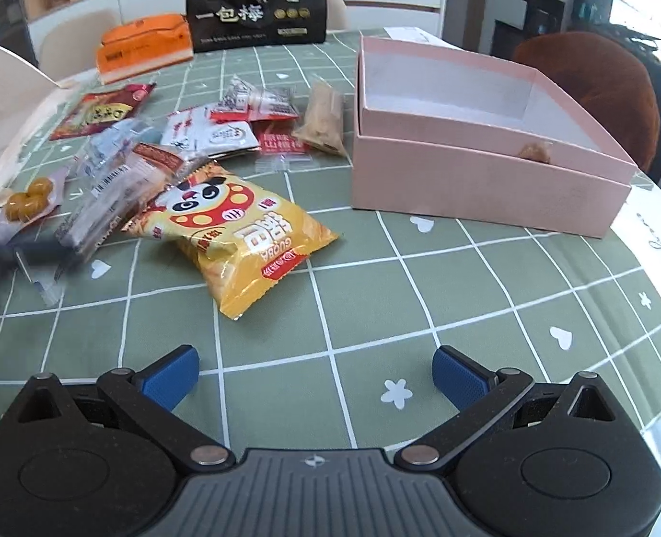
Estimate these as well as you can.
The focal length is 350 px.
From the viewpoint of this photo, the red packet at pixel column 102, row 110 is 324mm away.
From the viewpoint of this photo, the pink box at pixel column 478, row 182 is 201mm away.
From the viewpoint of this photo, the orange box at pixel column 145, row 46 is 423mm away.
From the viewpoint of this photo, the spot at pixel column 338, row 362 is 158mm away.
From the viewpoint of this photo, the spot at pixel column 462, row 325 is 171mm away.
